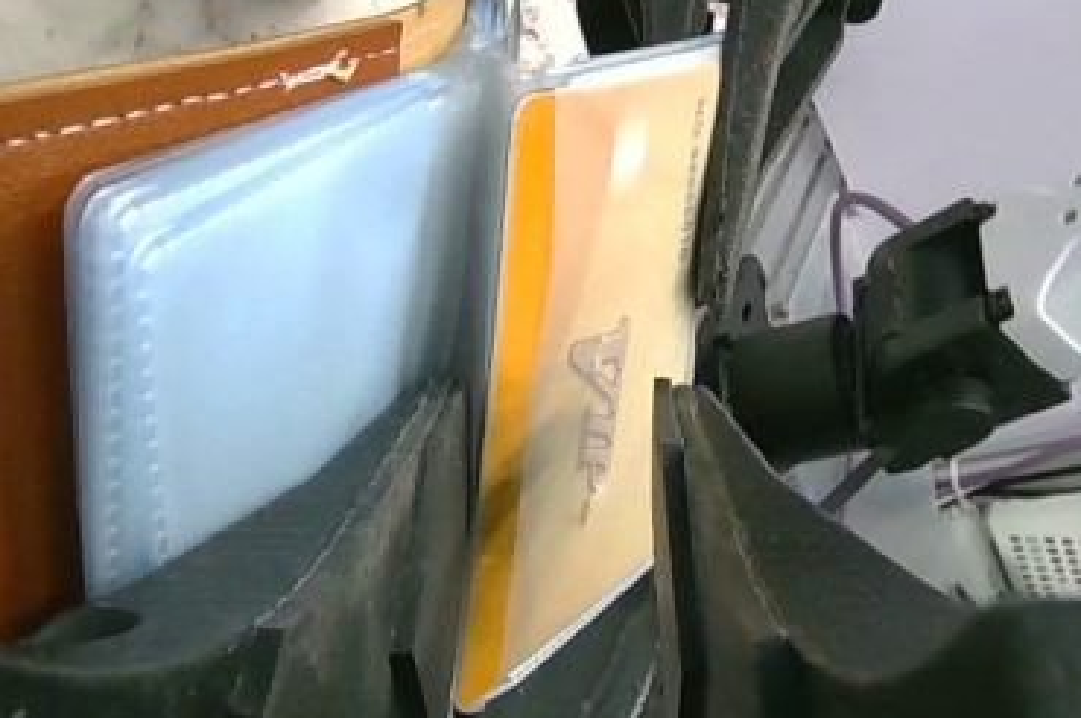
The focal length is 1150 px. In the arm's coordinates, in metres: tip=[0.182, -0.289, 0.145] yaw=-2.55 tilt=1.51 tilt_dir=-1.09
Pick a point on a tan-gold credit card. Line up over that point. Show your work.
Tan-gold credit card: at (606, 176)
Where the gripper would land: (553, 412)
Error right in the picture ≈ -0.011 m (as if seen from straight overhead; perspective puts the point's pixel right of the landing spot)
Error up in the picture ≈ 0.025 m
Picture right, in the arm's axes = (cos(yaw), sin(yaw)) = (cos(-2.55), sin(-2.55)) = (-0.830, -0.558)
Picture up, in the arm's axes = (-sin(yaw), cos(yaw)) = (0.558, -0.830)
Move = error right × picture right + error up × picture up = -0.011 × (-0.830, -0.558) + 0.025 × (0.558, -0.830) = (0.023, -0.015) m
Goal = tip + move = (0.182, -0.289) + (0.023, -0.015) = (0.205, -0.304) m
Distance to move = √(0.023² + (-0.015)²) = 0.027 m
Lined up before the move (within 0.02 m)? 0.027 ≥ 0.02, so no
